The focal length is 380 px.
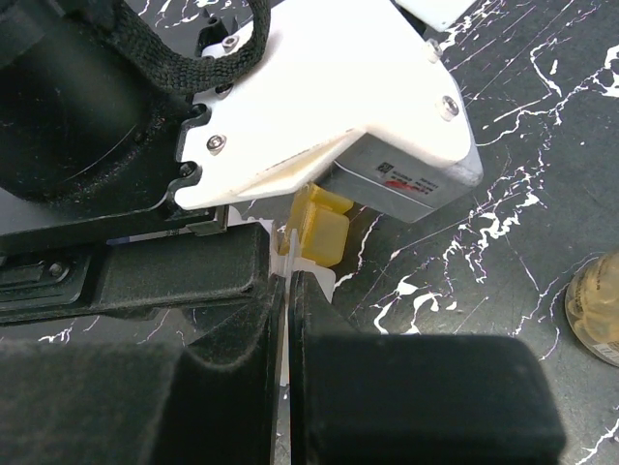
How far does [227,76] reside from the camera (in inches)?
3.76

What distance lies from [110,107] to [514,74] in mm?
231

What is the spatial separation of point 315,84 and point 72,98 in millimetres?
54

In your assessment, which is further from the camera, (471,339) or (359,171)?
(359,171)

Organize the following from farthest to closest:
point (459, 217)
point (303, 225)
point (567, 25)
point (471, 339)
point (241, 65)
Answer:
point (567, 25)
point (459, 217)
point (303, 225)
point (241, 65)
point (471, 339)

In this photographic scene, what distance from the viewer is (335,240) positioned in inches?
7.44

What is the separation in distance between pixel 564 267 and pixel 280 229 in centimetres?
15.1

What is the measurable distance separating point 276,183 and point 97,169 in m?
0.049

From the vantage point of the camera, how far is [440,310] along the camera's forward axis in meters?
0.191

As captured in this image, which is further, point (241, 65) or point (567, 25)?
point (567, 25)

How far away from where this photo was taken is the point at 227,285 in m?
0.102

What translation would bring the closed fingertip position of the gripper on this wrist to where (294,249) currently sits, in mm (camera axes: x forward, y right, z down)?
(30, 1, -11)

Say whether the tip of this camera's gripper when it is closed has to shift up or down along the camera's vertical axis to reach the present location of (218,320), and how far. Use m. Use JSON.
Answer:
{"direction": "down", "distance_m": 0.031}

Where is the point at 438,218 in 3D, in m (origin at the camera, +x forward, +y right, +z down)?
(0.209, 0.071, -0.010)

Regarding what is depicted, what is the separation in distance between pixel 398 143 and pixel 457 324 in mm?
138

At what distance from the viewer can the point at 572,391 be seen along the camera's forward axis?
0.541ft

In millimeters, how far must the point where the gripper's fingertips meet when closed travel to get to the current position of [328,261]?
43

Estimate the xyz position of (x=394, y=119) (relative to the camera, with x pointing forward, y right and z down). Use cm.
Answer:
(7.4, 1.6, -2.3)

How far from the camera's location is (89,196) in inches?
3.81

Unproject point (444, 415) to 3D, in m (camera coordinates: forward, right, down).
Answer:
(0.030, 0.011, 0.014)

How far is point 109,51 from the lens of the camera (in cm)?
8.8

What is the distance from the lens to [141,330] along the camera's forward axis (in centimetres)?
22.8

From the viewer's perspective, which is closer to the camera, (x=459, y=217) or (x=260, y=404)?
(x=260, y=404)

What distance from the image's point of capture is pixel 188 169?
9.3 centimetres

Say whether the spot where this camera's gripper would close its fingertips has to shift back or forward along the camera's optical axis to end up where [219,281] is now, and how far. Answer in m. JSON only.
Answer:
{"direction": "back", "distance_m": 0.046}

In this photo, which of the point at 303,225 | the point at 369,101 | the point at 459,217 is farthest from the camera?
the point at 459,217

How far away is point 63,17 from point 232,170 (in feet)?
0.149
